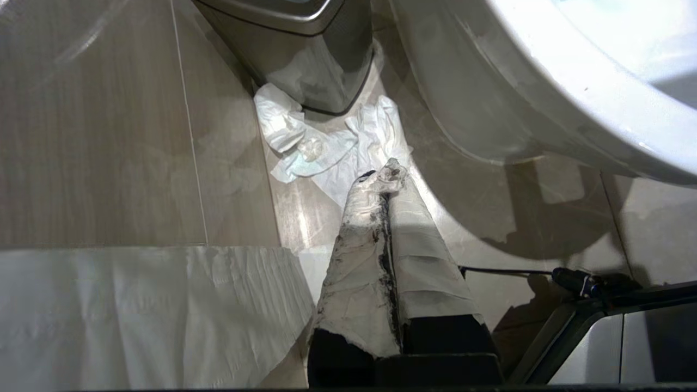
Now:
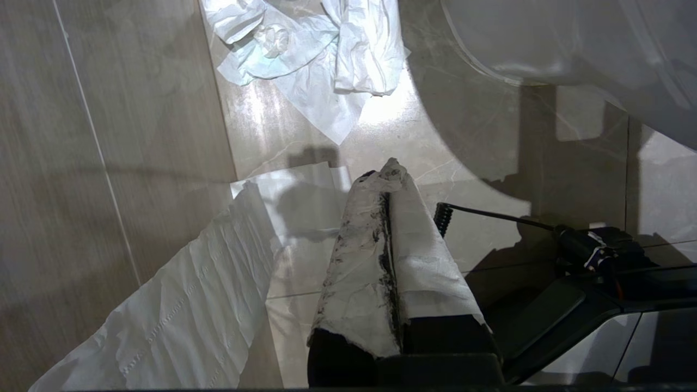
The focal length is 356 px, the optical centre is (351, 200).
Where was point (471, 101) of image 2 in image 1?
[466, 180]
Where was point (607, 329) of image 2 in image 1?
[597, 332]
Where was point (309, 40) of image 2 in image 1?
[336, 146]
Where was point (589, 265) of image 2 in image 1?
[584, 294]
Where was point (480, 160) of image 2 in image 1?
[481, 225]
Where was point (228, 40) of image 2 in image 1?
[279, 150]
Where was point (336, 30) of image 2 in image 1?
[356, 138]
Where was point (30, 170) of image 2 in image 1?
[165, 204]
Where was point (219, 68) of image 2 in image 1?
[271, 172]
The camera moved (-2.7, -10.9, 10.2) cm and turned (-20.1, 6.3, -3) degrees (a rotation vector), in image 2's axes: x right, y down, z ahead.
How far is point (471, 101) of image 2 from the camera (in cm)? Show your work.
Match in image 1: (466, 180)
Lens distortion: small
Without the rotation = (466, 180) rotated by (20.1, -6.3, 3) degrees = (436, 55)
Shift in y = 55 − 101 = -46 px
Pixels from centre = 55 − 200 = -145 px
Depth = (focal length × move down − pixels from centre × move ahead) / shift = (356 × (-10.9) − (-145) × 10.2) / (-46) = (-3880.4 − (-1479)) / (-46) = -2401.4 / (-46) = 52.2 cm
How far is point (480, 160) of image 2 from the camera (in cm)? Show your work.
Match in image 1: (481, 225)
Lens distortion: small
Without the rotation = (481, 225) rotated by (20.1, -6.3, 3) degrees = (443, 105)
Shift in y = 105 − 160 = -55 px
Pixels from centre = 105 − 200 = -95 px
Depth = (focal length × move down − pixels from centre × move ahead) / shift = (356 × (-10.9) − (-95) × 10.2) / (-55) = (-3880.4 − (-969)) / (-55) = -2911.4 / (-55) = 52.9 cm
